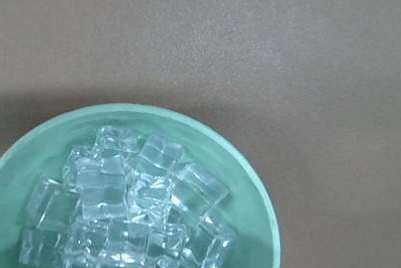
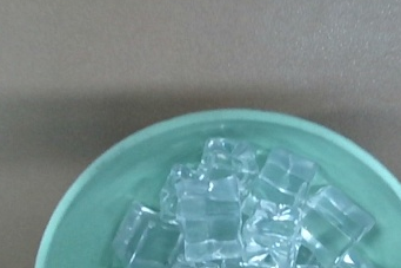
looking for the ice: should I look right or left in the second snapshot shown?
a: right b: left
a
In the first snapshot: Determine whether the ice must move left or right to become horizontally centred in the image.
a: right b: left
a
